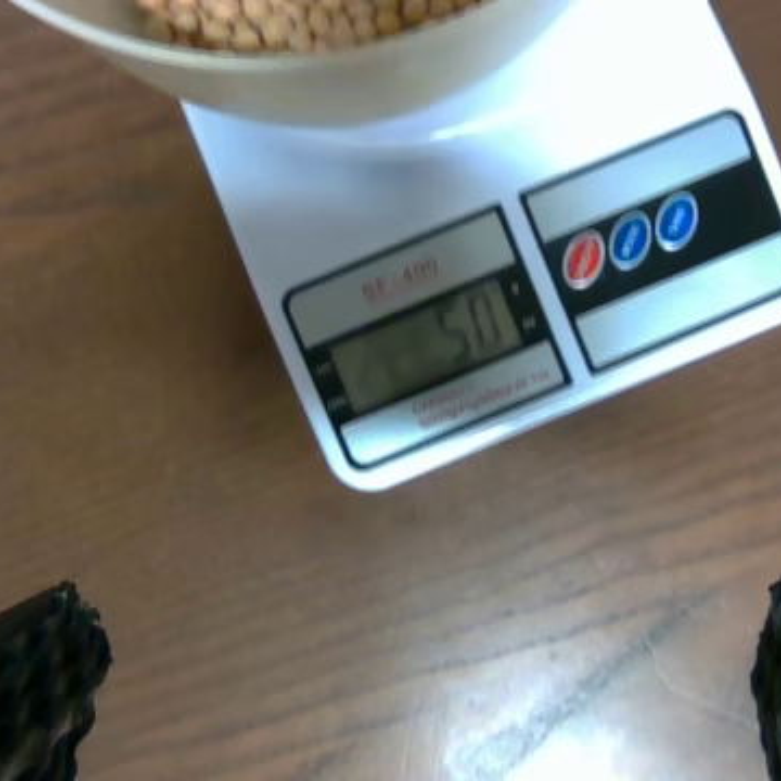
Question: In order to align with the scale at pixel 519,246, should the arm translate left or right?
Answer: right

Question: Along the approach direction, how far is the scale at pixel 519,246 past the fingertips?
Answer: approximately 12.5cm

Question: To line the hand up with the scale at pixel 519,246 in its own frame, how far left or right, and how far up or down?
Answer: right 2.4cm, up 2.2cm

